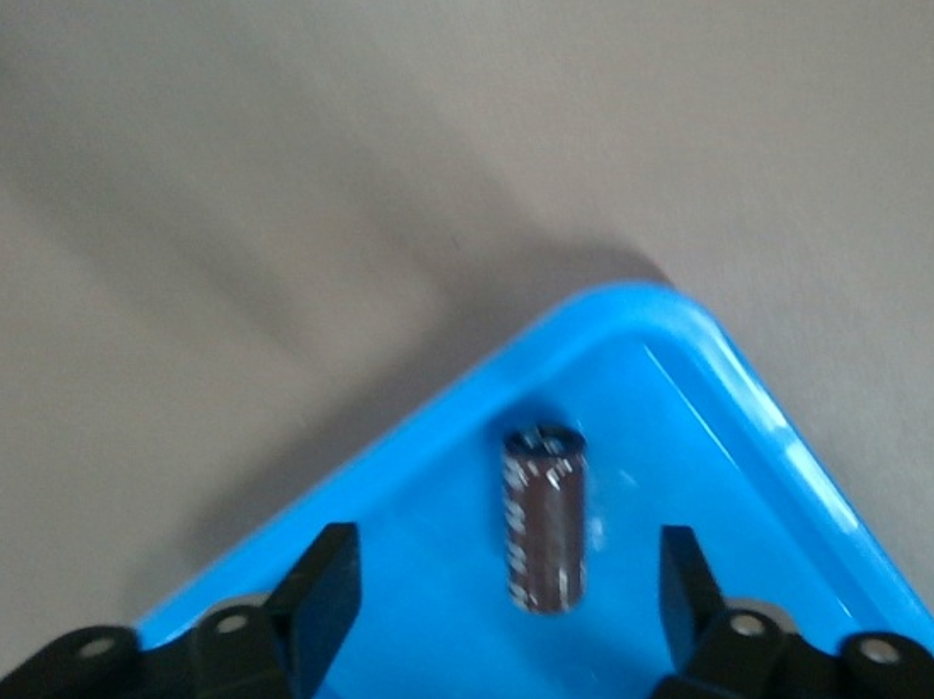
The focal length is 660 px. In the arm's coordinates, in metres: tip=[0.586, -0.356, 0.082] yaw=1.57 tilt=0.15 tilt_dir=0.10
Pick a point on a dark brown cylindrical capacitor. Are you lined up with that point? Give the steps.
Dark brown cylindrical capacitor: at (546, 453)
Going straight down, the gripper lands at: (516, 468)
Offset right in the image: about 0.010 m
Offset up in the image: about 0.004 m
Image right, in the arm's axes = (cos(yaw), sin(yaw)) = (cos(1.57), sin(1.57)) = (0.001, 1.000)
Image up, in the arm's axes = (-sin(yaw), cos(yaw)) = (-1.000, 0.001)
Move = offset right * image right + offset up * image up = 0.010 * (0.001, 1.000) + 0.004 * (-1.000, 0.001) = (-0.004, 0.010) m
New position = tip + move = (0.586, -0.356) + (-0.004, 0.010) = (0.582, -0.346) m
Distance to move = sqrt((-0.004)^2 + 0.010^2) = 0.011 m
Lined up (within 0.02 m)? 0.011 < 0.02, so yes
